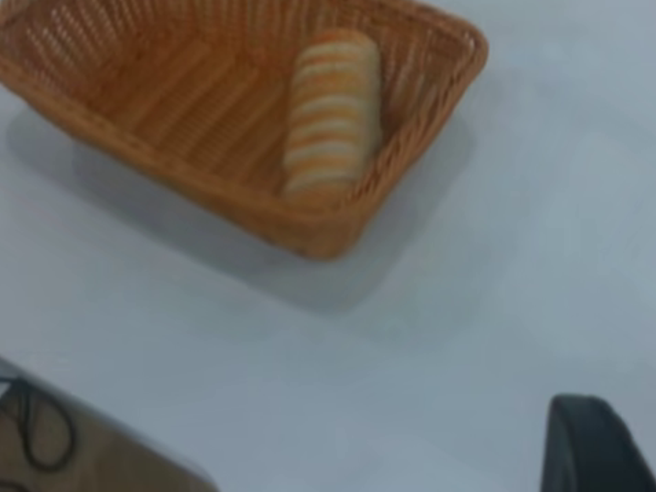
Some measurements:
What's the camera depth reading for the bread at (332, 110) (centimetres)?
about 53 centimetres

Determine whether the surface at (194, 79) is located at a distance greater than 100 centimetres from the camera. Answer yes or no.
no

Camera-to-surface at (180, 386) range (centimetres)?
about 49 centimetres

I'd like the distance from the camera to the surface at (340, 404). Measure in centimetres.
about 48 centimetres

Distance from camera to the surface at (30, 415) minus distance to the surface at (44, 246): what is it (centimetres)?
about 85 centimetres

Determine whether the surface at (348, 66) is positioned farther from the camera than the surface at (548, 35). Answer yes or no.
no

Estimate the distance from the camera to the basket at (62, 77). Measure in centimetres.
about 59 centimetres

